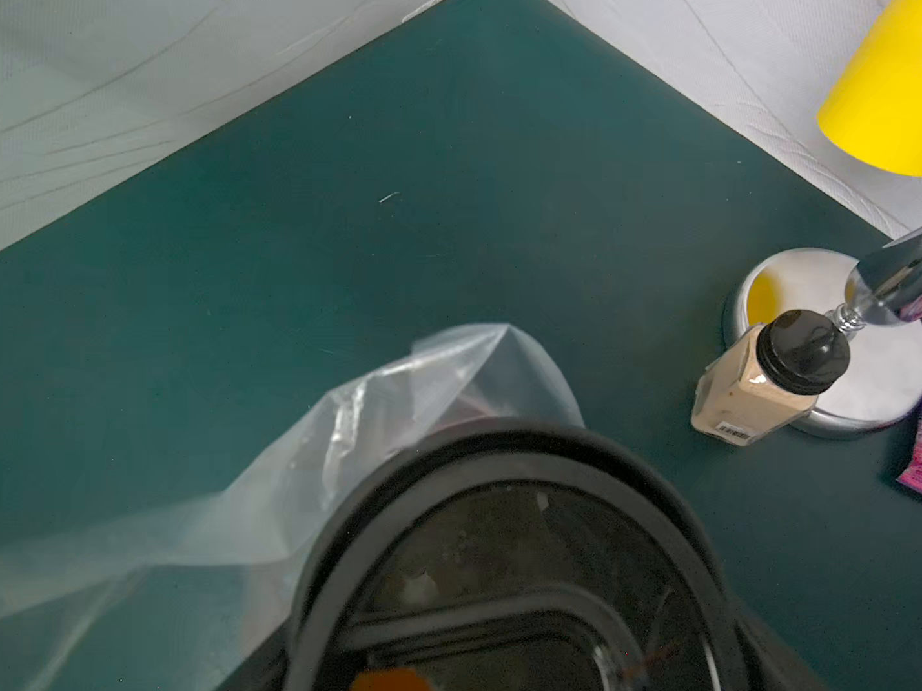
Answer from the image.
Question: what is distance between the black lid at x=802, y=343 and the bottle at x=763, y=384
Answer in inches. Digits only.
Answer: 1.1

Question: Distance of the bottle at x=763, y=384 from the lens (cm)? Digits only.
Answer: 25.0

